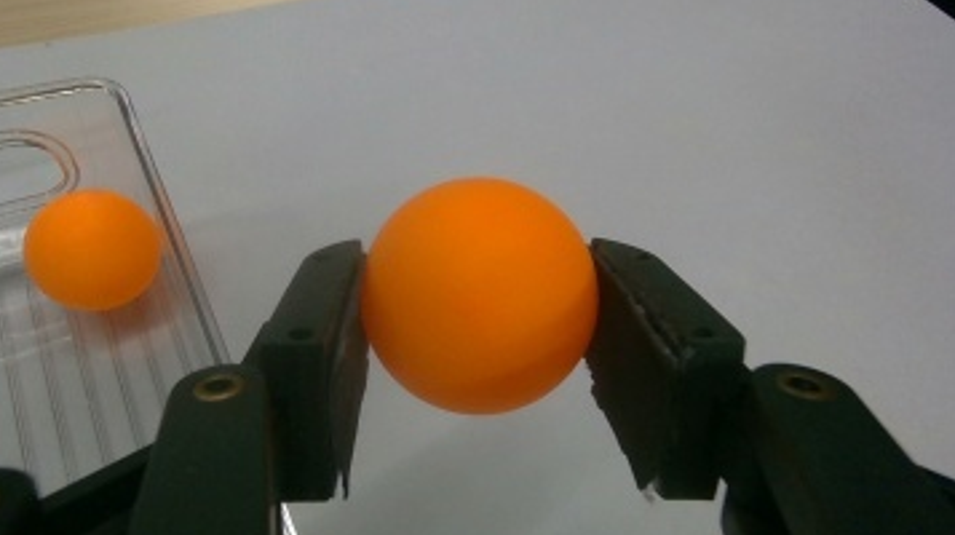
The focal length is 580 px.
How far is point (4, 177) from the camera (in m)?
0.225
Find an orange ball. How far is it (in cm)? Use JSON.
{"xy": [480, 276], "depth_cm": 7.3}
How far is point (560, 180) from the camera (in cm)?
28.0
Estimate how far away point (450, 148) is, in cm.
27.8
